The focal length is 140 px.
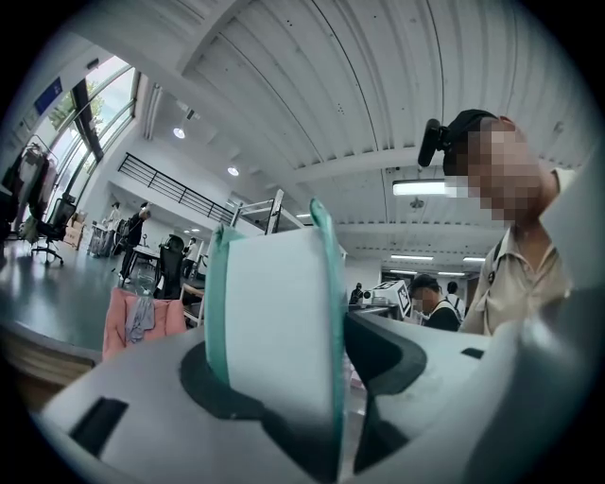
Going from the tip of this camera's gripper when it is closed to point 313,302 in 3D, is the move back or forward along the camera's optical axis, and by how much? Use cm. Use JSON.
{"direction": "back", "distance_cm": 3.7}

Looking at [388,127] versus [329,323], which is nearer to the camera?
[329,323]

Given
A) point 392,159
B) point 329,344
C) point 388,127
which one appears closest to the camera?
point 329,344

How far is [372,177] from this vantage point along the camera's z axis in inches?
74.05

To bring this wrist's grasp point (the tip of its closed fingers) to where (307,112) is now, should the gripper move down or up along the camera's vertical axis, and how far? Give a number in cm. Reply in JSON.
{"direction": "up", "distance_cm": 141.4}

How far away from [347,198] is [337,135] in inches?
50.30

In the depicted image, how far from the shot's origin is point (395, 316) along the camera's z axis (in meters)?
0.224

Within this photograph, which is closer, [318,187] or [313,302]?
[313,302]

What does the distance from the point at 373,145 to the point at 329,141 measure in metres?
0.530

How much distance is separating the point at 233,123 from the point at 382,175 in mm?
1994

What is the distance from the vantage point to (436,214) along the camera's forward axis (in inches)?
84.76

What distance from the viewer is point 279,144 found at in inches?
65.67

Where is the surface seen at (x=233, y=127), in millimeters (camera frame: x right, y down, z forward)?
(-765, -1249, 1206)

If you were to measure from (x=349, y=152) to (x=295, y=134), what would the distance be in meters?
0.706

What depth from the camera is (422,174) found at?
1494mm

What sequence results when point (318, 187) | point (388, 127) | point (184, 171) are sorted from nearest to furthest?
1. point (388, 127)
2. point (318, 187)
3. point (184, 171)

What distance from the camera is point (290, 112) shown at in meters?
1.223

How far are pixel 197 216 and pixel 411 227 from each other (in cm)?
771.3

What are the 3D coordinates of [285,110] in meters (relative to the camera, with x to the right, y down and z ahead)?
(-0.209, -1.415, 1.196)

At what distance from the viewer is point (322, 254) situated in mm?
78

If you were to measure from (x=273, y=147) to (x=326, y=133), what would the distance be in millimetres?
722

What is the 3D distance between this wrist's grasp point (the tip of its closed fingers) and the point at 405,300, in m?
0.260

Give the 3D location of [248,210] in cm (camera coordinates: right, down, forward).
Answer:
(-58.5, -33.0, 140.4)

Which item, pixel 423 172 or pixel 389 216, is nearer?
pixel 423 172

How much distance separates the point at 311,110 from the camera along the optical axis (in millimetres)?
1157

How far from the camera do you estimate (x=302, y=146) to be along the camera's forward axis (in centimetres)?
167.0

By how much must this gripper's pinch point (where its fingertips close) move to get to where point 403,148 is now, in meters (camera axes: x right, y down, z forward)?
(1.111, -1.115, 1.149)
